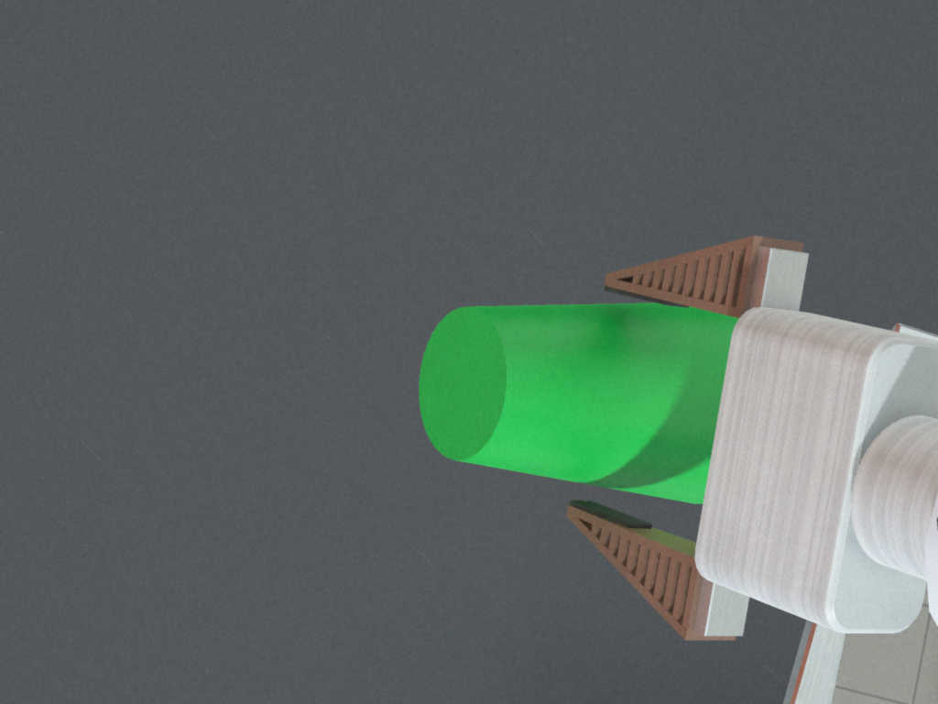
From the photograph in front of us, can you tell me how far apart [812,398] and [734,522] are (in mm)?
48

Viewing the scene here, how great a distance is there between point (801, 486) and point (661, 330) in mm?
119

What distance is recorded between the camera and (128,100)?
1779mm

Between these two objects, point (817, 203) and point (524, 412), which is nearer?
point (524, 412)

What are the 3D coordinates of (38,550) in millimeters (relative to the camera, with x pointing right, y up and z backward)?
(-353, -163, -1669)

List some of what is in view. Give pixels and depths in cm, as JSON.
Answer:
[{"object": "cup", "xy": [580, 392], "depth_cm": 66.2}]

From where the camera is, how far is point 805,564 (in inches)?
22.78

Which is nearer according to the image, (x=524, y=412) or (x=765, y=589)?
(x=765, y=589)

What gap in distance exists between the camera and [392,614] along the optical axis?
5.444 ft

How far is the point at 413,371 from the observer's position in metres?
1.716

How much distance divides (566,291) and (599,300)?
0.029 m

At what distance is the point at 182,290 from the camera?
5.683ft

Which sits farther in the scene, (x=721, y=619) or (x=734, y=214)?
(x=734, y=214)

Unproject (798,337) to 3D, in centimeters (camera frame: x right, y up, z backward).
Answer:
(9.5, 0.4, -58.9)

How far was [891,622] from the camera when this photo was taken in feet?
1.919

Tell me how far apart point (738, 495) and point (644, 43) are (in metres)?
1.242

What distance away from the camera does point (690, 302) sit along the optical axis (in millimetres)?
645

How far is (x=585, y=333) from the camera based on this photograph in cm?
67.2
